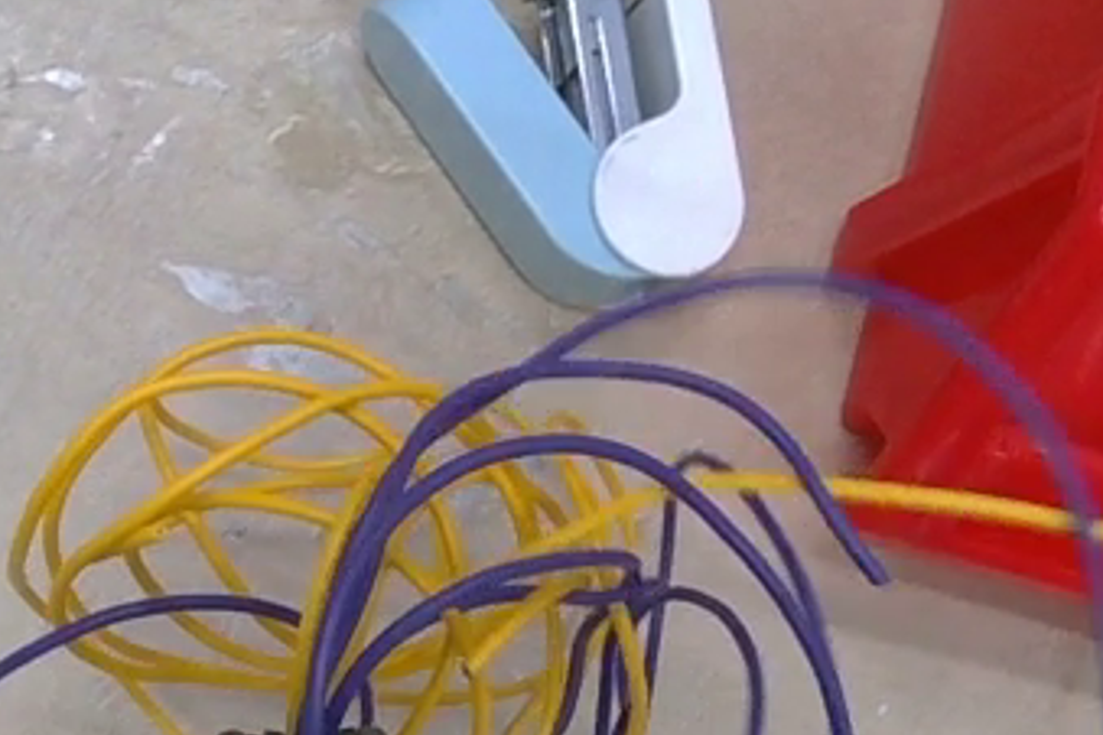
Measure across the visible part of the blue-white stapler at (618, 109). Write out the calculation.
True span: about 4.9 cm
Opposite edges: (434, 155), (725, 83)
Span in the image = sqrt((725 - 434)^2 + (155 - 83)^2) = 300 px
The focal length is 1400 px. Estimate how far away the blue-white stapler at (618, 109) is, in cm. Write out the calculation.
Depth = focal length * true span / span in the image = 1400 * 4.9 / 300 = 22.9 cm
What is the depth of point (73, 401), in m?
0.23
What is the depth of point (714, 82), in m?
0.23
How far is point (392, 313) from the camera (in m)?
0.24
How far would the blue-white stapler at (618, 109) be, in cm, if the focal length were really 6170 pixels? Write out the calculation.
Depth = focal length * true span / span in the image = 6170 * 4.9 / 300 = 100.8 cm
